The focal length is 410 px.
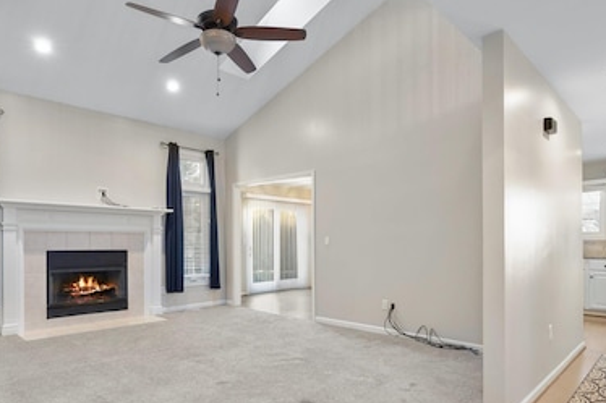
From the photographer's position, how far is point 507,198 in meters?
2.64

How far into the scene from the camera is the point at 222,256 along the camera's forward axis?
7.21 metres

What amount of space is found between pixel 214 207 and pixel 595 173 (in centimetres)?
595

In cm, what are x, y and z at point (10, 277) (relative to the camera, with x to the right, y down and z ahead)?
(-356, 93, 473)

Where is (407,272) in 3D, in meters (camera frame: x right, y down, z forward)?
(1.20, 0.86, 4.87)

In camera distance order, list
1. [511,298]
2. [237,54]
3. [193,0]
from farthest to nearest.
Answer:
[193,0] → [237,54] → [511,298]

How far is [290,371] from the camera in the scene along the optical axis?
11.4ft

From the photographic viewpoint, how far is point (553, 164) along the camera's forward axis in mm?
3571

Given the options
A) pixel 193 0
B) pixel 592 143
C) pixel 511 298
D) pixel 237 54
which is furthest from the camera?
pixel 592 143

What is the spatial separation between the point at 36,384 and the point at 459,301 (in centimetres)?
405

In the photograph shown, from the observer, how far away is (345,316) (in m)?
5.37

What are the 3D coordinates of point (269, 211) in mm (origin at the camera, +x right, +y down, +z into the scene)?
(-779, 262, 9229)

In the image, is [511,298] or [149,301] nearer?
[511,298]

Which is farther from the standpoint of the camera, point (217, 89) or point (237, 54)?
point (217, 89)

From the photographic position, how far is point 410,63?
16.6ft

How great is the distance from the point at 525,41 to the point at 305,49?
134 inches

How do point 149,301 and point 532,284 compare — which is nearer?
point 532,284

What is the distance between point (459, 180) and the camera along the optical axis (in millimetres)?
4557

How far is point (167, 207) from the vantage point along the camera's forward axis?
20.9ft

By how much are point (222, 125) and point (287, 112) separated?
123 cm

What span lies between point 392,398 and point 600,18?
2.69 m

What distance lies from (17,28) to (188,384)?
3.95 m

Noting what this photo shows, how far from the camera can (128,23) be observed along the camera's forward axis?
4580 mm
